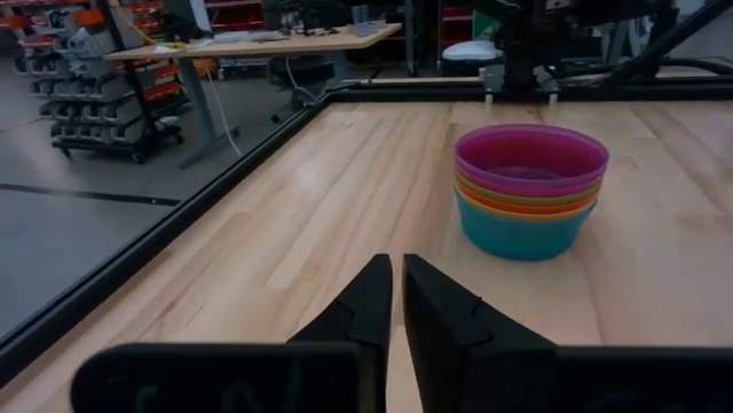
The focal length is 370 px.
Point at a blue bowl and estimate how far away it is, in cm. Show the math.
Position in the image: (518, 240)
Edge pixels: (462, 225), (577, 234)
Apparent span = √((577 - 462)² + (234 - 225)²) = 115 px
Actual span ≈ 9.3 cm
Depth = focal length × actual span / apparent span = 370 × 9.3 / 115 = 29.9 cm
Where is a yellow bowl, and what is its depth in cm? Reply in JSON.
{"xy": [564, 216], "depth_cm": 27.8}
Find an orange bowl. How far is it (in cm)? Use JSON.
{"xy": [538, 210], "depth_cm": 27.6}
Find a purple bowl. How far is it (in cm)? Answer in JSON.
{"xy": [518, 155], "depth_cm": 35.8}
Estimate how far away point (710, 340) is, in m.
0.23
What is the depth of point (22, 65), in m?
3.19
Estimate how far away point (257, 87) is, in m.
5.00
